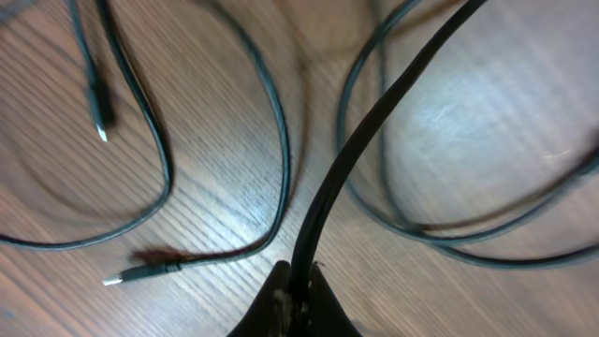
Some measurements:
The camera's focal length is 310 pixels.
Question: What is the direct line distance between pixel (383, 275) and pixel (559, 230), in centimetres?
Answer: 9.2 cm

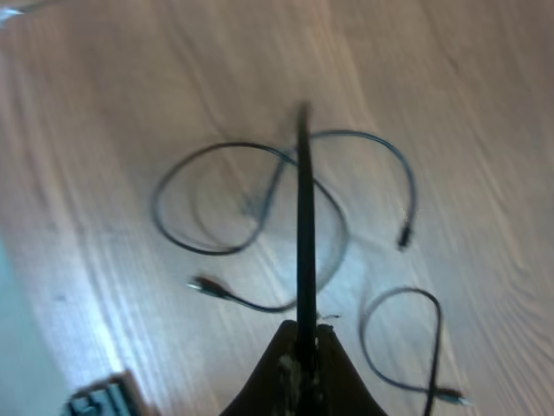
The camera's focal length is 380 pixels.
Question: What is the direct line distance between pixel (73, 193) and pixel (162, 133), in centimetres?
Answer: 11.4 cm

